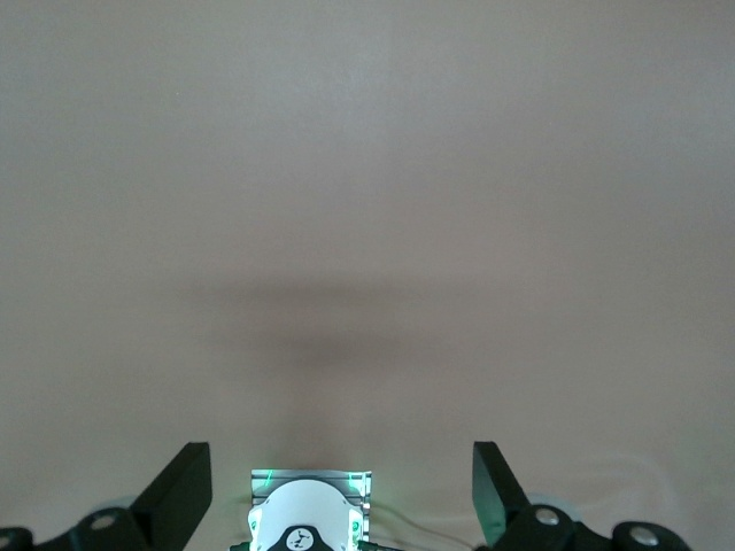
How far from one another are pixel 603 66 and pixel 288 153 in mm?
432

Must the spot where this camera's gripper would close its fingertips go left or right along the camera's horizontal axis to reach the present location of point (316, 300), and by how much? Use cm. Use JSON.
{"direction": "left", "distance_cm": 6.9}

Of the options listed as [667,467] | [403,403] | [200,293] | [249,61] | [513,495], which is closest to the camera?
[513,495]

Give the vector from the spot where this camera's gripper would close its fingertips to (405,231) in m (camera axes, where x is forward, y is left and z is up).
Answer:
(0.464, -0.059, 0.132)

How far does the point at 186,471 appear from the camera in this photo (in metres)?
0.130

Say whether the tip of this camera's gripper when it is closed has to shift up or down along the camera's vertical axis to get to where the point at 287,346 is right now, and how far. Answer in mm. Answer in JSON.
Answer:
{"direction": "down", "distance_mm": 36}

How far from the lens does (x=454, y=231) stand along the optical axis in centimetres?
63.2

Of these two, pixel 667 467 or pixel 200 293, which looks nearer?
pixel 200 293

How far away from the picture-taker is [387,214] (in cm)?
62.0

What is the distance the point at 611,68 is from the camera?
23.01 inches

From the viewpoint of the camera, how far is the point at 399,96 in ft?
1.903

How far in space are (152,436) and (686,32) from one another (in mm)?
952

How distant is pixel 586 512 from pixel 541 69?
73.2cm

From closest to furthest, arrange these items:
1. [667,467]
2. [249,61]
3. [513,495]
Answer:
[513,495]
[249,61]
[667,467]

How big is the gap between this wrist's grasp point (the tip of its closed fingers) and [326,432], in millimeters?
573

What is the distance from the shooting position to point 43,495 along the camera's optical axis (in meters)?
0.708

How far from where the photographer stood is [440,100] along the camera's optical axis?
1.915 ft

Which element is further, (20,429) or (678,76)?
(20,429)

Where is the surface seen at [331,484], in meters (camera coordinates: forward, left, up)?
(0.733, 0.066, -0.338)

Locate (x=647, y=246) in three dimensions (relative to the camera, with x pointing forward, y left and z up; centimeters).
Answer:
(65.4, -40.9, 5.1)

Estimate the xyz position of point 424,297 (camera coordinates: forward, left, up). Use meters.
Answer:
(0.655, -0.078, -0.026)

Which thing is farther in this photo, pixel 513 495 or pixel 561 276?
pixel 561 276

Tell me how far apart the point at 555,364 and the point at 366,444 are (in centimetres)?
32.5

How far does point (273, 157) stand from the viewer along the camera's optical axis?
0.591m

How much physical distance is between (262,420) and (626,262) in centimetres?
60.4

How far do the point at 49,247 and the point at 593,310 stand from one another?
788 millimetres

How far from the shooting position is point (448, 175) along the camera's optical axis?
610 millimetres
